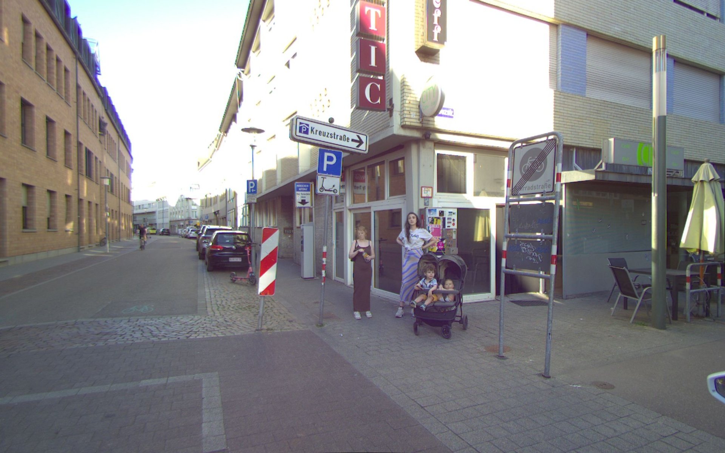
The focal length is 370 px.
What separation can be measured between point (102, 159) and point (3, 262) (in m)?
24.2

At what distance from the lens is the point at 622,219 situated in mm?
9073

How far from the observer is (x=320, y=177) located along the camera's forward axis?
6.15m

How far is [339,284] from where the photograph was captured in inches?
389

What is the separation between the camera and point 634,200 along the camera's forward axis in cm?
932

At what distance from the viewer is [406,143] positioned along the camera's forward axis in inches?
278

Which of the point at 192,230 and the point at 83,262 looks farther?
the point at 192,230

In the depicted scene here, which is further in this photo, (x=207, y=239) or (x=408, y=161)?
(x=207, y=239)

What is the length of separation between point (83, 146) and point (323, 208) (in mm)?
25282

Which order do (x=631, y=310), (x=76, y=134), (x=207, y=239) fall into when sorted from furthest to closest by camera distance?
(x=76, y=134), (x=207, y=239), (x=631, y=310)

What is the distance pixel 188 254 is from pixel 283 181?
360 inches

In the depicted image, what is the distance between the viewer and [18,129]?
58.7 feet

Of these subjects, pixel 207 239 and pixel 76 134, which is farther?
pixel 76 134

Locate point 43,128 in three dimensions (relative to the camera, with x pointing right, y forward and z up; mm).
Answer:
(-16754, 19361, 5032)

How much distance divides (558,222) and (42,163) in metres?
23.9

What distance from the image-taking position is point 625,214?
362 inches

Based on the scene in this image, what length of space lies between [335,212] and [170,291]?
4.66 meters

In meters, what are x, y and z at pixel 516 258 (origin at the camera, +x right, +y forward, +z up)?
(1.82, 4.47, -0.34)

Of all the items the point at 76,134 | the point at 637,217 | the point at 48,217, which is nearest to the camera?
the point at 637,217

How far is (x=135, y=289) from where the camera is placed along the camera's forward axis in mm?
8766

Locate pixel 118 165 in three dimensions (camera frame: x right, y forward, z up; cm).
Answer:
(-3082, 4646, 769)

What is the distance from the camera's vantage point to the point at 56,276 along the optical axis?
11718mm

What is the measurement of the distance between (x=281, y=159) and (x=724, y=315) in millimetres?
13795
